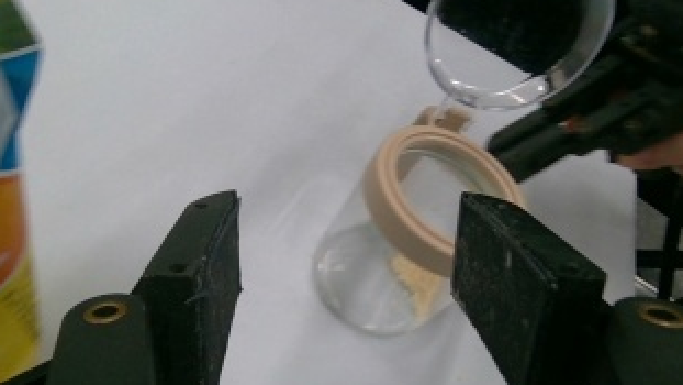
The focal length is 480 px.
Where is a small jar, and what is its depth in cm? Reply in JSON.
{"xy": [422, 174], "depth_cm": 24.3}
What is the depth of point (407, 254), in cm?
20.8
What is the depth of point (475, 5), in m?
0.215
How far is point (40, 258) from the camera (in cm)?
23.8
